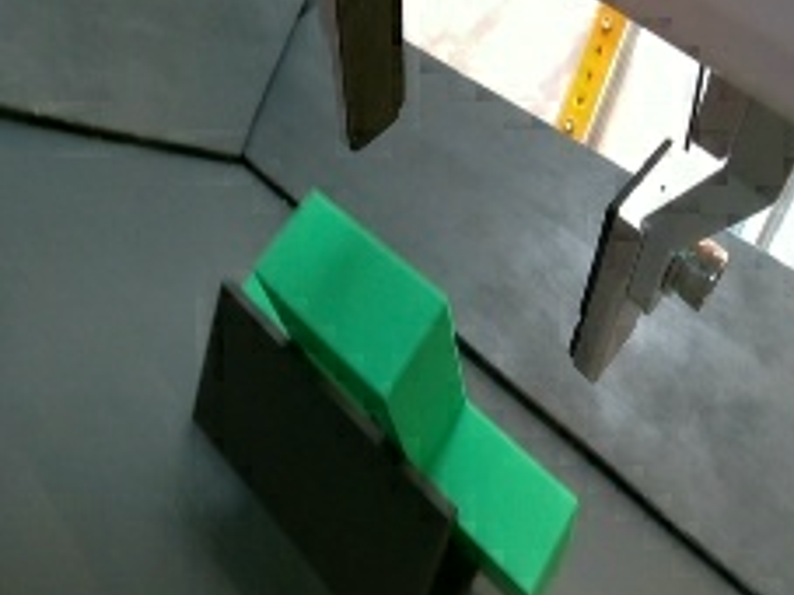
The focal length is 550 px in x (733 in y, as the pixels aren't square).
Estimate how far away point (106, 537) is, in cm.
17.4
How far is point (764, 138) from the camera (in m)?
0.09
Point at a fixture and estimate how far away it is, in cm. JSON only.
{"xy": [323, 484], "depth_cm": 19.8}
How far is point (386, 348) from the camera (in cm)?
16.3
